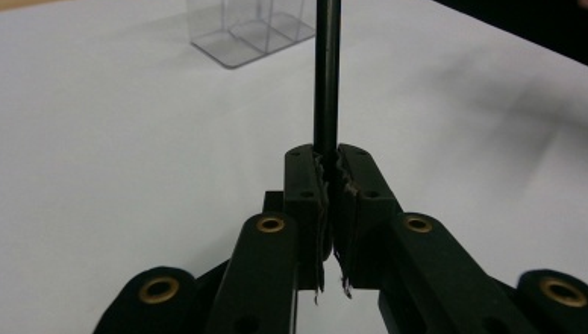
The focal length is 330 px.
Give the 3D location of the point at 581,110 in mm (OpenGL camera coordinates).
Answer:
(291, 58, -330)

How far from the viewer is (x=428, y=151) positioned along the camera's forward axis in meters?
0.249

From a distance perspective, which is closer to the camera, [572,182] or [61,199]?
[61,199]

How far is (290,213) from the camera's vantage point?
7.6 cm

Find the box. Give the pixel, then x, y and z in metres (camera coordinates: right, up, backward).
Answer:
(249, 18), at (-0.036, 0.119, -0.263)

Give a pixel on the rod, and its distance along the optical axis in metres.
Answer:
(326, 64), 0.085 metres

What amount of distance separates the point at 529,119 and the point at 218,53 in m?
0.291

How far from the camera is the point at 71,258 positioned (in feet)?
0.507

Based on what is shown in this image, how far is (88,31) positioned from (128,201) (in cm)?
19.8

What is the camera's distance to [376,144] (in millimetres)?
245

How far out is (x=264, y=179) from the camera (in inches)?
8.09

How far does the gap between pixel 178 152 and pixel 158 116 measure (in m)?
0.039

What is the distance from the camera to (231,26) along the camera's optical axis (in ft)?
0.876

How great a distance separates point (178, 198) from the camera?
7.34 inches

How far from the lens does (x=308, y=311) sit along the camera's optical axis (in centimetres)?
15.5

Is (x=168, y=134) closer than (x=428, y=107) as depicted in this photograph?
Yes

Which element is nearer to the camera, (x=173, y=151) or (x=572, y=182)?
(x=173, y=151)

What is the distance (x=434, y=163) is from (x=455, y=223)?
0.171ft

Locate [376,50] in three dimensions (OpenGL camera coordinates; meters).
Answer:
(0.087, 0.123, -0.346)
